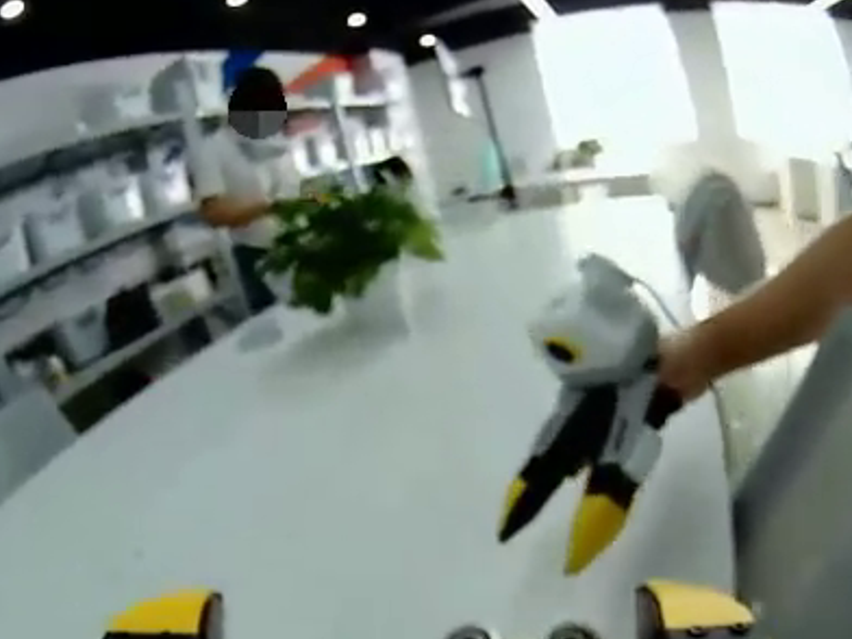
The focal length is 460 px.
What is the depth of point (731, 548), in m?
0.28
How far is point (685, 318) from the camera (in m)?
0.64
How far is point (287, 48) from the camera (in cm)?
318.0
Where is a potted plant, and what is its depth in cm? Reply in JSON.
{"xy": [340, 246], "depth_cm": 81.3}
